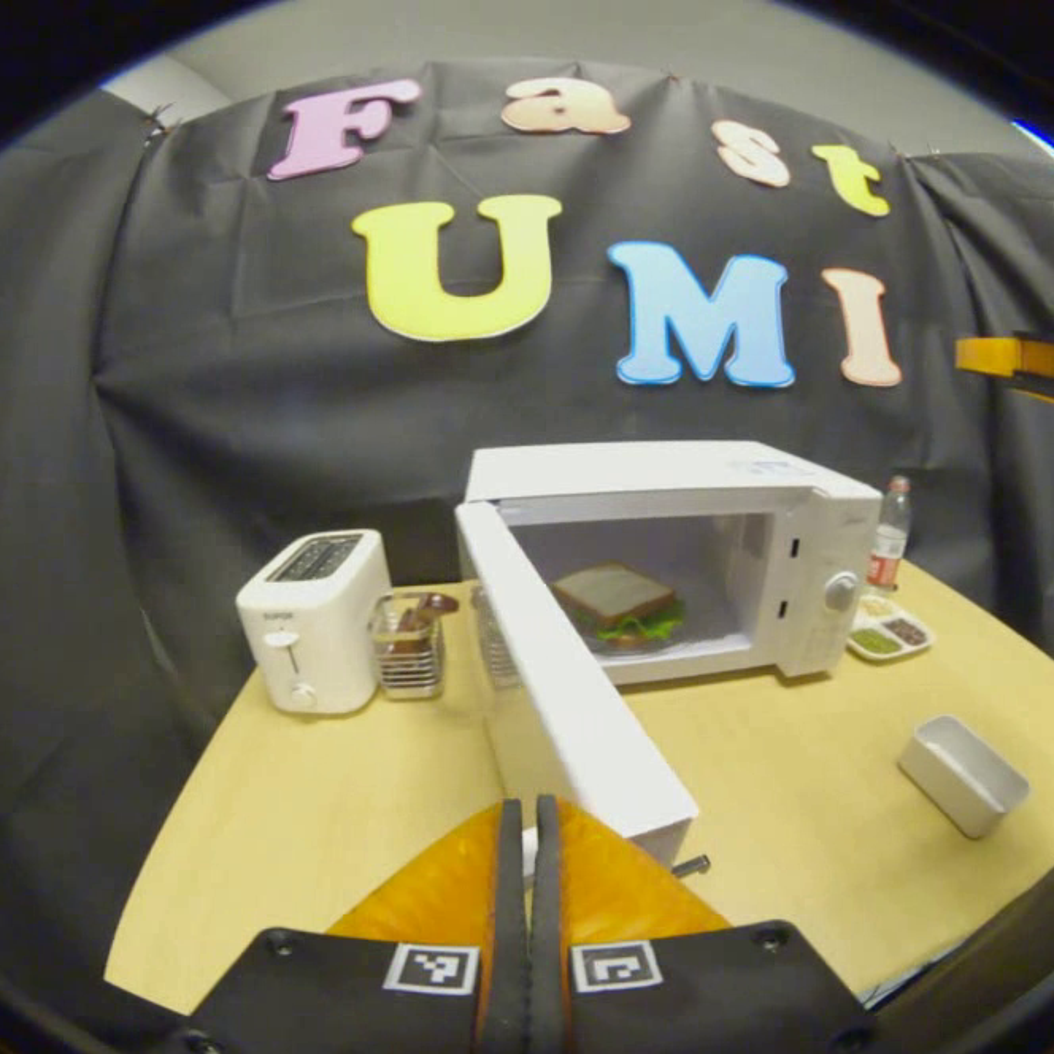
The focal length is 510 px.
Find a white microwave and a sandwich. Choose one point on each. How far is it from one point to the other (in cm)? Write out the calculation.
White microwave: pixel (729, 526), depth ≈ 60.4 cm
Sandwich: pixel (623, 605), depth ≈ 63.0 cm
Difference across the image ≈ 17.8 cm
Depth difference = 63.0 − 60.4 = 2.6 cm
Total distance = √(difference across the image² + depth difference²) = √(17.8² + 2.6²) = 18.0 cm
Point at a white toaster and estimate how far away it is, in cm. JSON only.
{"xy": [319, 584], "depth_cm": 51.2}
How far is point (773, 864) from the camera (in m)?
0.322
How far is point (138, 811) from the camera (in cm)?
62.6
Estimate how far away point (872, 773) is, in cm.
39.2
